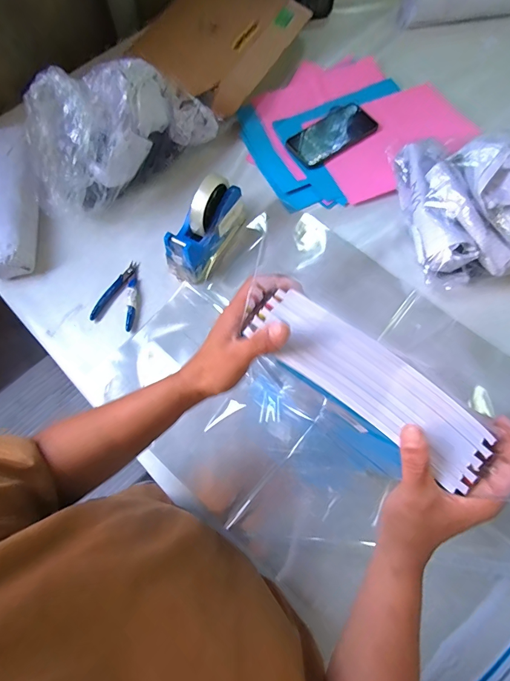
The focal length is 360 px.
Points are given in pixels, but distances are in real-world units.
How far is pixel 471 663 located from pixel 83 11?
4.522 ft

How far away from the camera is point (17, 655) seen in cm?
16.0

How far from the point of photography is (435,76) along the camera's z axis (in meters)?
0.794

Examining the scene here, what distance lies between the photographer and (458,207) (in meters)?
0.562

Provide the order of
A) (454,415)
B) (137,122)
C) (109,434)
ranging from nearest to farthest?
1. (454,415)
2. (109,434)
3. (137,122)

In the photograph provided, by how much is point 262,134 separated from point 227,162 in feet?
0.273

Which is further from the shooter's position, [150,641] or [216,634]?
[216,634]

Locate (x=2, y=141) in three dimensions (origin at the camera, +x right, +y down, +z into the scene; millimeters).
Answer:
(-441, -345, 616)

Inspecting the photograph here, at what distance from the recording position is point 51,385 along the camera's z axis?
95.1cm

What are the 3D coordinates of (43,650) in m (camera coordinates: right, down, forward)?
(-0.104, 0.153, 0.169)

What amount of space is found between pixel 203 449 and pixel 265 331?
0.294 m

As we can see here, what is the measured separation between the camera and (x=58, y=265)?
60.6cm

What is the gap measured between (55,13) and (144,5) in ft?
0.690

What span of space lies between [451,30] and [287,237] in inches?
25.70

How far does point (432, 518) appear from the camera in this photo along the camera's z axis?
0.891 feet

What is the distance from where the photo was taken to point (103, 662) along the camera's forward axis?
182 millimetres

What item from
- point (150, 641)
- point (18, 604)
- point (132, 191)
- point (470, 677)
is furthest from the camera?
point (132, 191)

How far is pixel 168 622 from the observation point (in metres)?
0.222

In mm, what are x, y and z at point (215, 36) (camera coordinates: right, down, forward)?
(-80, -591, 721)

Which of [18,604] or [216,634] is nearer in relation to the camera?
[18,604]

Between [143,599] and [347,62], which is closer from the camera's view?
[143,599]

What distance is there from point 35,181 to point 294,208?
44.5cm

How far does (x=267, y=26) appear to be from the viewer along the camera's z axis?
736mm
